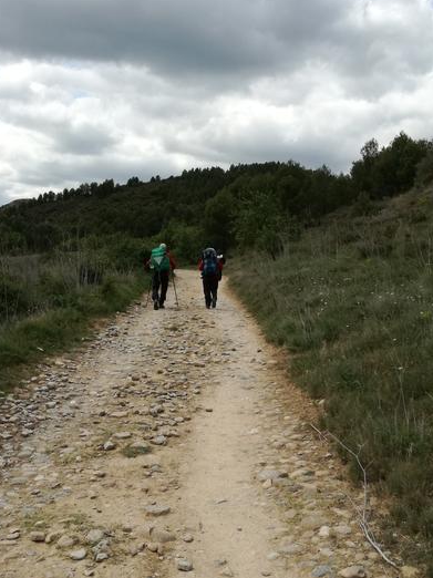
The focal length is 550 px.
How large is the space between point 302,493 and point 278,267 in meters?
17.0

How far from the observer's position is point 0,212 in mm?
79430

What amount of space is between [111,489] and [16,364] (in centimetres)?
476

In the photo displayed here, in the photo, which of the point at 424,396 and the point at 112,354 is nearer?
the point at 424,396

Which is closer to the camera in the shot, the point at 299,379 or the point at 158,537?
the point at 158,537

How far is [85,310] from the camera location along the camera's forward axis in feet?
47.6

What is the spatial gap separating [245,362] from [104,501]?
18.5 ft

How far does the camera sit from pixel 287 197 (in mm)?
53174

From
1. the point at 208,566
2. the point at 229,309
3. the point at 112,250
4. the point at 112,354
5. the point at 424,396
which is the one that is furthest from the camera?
the point at 112,250

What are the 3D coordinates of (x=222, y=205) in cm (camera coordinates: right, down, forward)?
(58, -863, 5705)

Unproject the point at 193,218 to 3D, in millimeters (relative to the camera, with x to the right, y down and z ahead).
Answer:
(-2925, -8827, 69393)

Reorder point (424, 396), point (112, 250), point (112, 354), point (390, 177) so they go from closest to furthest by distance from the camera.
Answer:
point (424, 396), point (112, 354), point (112, 250), point (390, 177)

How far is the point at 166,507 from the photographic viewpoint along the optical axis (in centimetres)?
481

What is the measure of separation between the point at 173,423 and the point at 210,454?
105 centimetres

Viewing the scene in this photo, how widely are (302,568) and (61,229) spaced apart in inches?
1756

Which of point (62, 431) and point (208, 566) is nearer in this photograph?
point (208, 566)

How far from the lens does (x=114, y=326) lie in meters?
14.2

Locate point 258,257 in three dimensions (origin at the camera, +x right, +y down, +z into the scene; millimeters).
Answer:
(2270, -1689, 29554)

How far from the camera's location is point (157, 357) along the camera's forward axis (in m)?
10.7

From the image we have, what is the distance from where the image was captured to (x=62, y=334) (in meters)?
11.6

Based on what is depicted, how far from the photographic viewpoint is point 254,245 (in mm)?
35024

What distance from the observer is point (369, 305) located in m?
10.3

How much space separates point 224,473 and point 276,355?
205 inches
